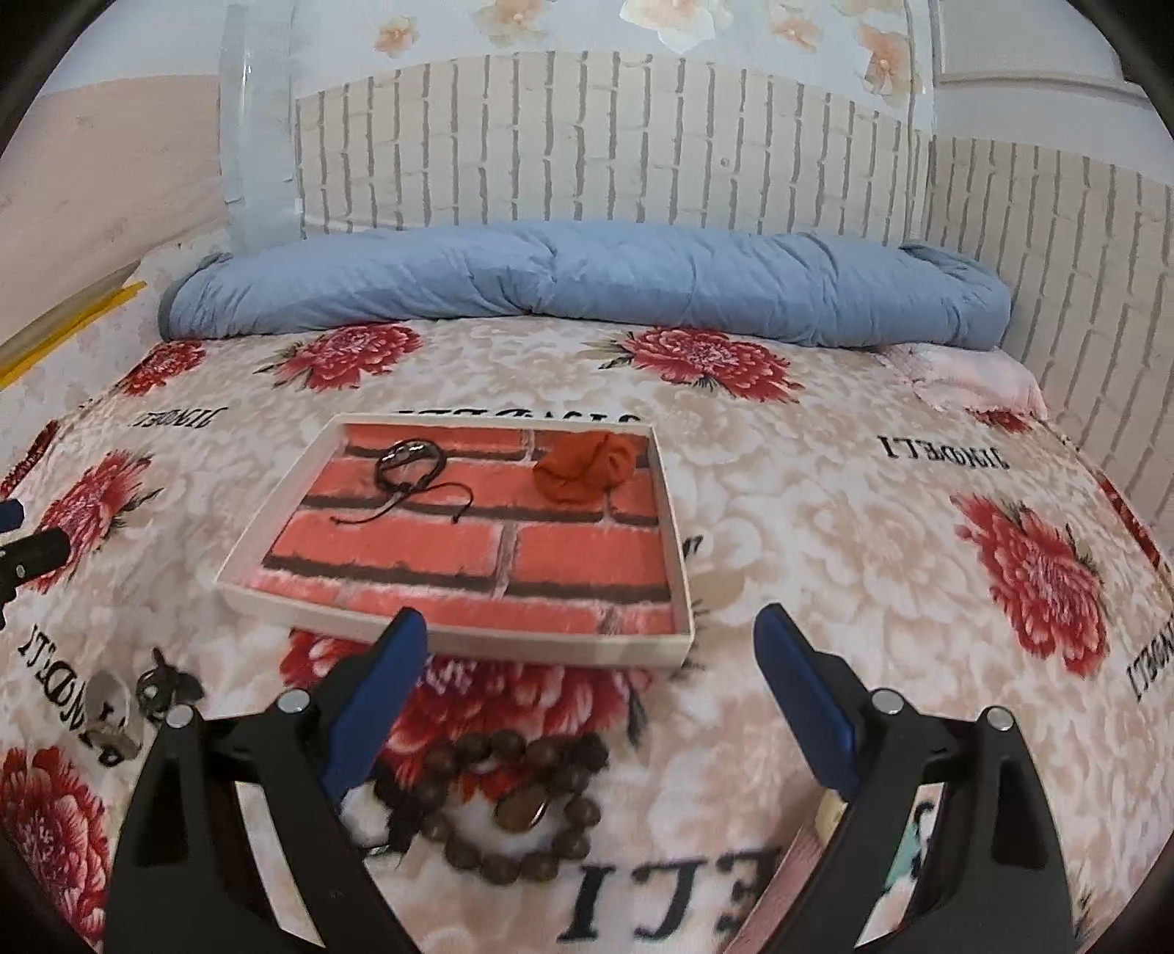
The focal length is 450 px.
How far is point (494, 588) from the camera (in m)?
0.306
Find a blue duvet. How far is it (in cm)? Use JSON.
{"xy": [800, 289], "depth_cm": 70.1}
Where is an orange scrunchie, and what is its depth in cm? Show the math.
Pixel: (585, 465)
Edges: (534, 467), (634, 467)
Size in the image = 634 - 534 = 100 px
Real size ≈ 8.3 cm
Depth = focal length * real size / size in the image = 450 * 8.3 / 100 = 37.4 cm
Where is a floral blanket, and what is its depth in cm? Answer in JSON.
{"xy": [955, 555], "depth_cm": 33.1}
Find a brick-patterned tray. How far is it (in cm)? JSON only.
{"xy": [532, 577], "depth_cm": 31.7}
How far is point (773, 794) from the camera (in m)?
0.193
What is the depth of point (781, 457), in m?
0.433
